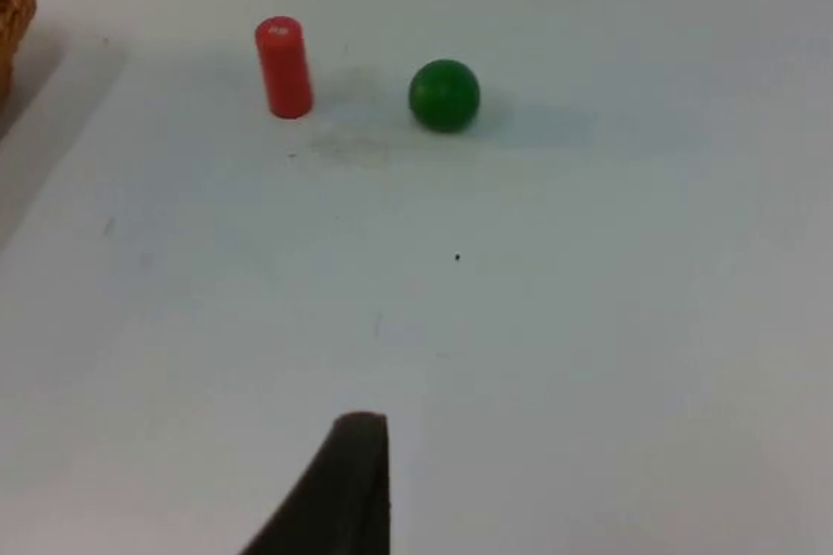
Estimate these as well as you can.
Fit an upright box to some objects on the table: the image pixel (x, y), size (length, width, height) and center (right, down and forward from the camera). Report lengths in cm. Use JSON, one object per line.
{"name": "green ball", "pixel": [444, 95], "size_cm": [4.0, 3.1, 3.9], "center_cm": [1.7, -10.5, 54.7]}

